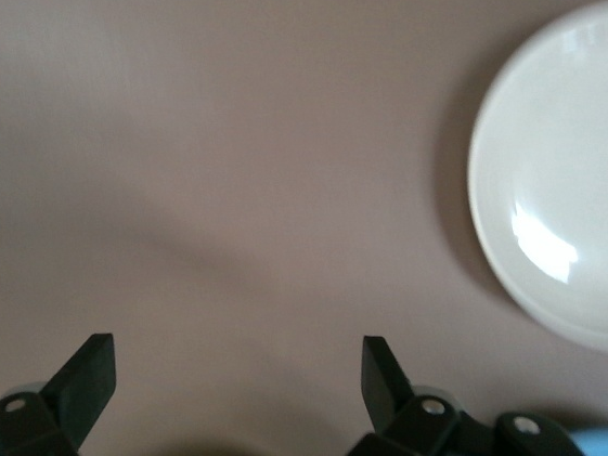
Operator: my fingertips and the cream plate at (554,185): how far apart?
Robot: roughly 22cm
